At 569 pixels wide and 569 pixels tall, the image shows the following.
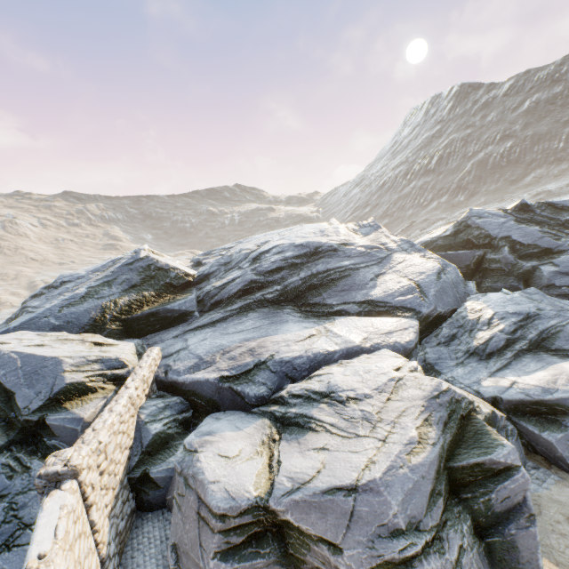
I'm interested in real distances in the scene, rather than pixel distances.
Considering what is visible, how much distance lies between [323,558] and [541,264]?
16394mm

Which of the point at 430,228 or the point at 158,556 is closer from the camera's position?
the point at 158,556

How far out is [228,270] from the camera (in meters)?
16.7

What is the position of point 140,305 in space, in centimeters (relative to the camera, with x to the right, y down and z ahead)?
(-720, 104, 1417)

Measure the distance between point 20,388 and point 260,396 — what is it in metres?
6.70

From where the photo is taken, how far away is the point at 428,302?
11.4 meters

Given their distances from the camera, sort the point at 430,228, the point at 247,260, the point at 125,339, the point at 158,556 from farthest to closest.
1. the point at 430,228
2. the point at 247,260
3. the point at 125,339
4. the point at 158,556

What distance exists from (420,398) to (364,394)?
122 centimetres

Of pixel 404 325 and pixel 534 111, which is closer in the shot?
pixel 404 325

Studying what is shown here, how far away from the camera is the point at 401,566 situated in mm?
4102

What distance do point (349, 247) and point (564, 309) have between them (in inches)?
365

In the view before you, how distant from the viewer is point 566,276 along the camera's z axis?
43.2ft

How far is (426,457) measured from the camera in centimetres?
501

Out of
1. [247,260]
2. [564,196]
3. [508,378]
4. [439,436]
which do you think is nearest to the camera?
[439,436]

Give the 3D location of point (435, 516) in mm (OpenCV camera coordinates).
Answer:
(2413, 3722, 4555)

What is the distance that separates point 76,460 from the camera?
17.7 feet

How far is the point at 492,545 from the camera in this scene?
5180mm

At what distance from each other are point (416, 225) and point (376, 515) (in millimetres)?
72335

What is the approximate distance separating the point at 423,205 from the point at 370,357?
80.1m

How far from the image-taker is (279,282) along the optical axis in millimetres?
14547

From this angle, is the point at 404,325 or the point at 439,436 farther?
the point at 404,325

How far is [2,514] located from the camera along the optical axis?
20.8 ft

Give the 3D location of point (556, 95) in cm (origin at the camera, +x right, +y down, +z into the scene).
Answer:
(6599, -4590, 6912)
